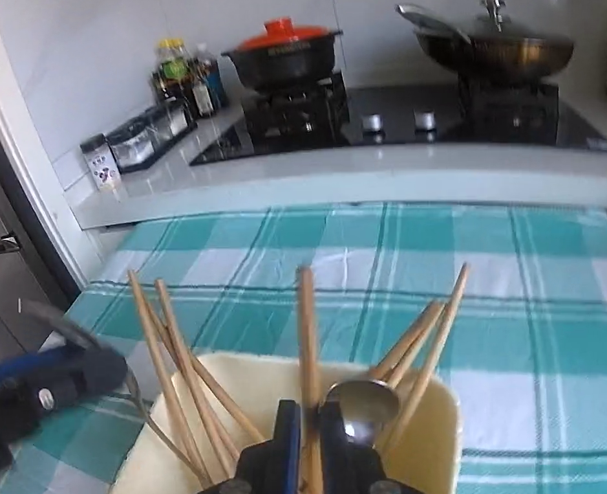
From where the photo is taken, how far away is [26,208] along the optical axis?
0.64 metres

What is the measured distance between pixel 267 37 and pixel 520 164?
1.700 ft

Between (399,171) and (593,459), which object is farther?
(399,171)

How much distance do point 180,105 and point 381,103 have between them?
1.587ft

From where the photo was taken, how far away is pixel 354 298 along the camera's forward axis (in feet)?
1.37

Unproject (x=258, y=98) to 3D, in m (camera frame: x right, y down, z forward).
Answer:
(-0.092, -0.314, 0.793)

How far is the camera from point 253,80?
0.76m

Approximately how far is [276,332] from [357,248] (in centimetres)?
15.4

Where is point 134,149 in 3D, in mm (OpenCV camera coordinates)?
(-347, -211, 759)

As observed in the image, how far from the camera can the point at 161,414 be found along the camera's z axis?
195mm

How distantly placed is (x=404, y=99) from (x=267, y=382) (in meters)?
0.75

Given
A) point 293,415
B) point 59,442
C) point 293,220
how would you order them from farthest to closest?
point 293,220 > point 59,442 > point 293,415

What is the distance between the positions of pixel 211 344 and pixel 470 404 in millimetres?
264

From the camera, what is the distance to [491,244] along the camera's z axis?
446mm

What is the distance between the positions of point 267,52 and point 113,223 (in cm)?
43.3

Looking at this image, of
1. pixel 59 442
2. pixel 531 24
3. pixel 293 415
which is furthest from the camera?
pixel 531 24

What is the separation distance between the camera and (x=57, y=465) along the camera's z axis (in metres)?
0.30

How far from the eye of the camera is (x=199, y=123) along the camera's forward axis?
981mm

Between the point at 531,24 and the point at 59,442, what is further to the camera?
the point at 531,24

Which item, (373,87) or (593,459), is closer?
(593,459)

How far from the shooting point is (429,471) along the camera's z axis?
151mm

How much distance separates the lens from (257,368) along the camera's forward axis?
0.21m

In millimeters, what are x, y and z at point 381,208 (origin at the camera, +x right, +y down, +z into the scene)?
(107, -55, 543)
